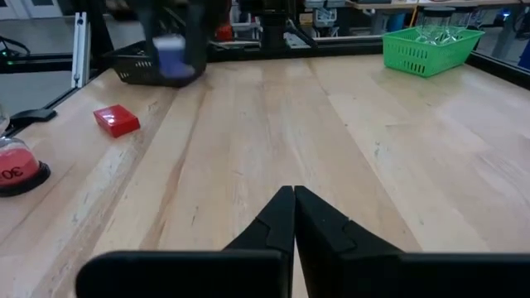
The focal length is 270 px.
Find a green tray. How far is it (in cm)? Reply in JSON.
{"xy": [418, 58], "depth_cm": 45.5}
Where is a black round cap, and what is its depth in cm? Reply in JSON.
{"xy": [15, 189], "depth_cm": 24.5}
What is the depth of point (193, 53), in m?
0.27
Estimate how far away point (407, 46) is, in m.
0.46
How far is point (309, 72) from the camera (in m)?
0.51
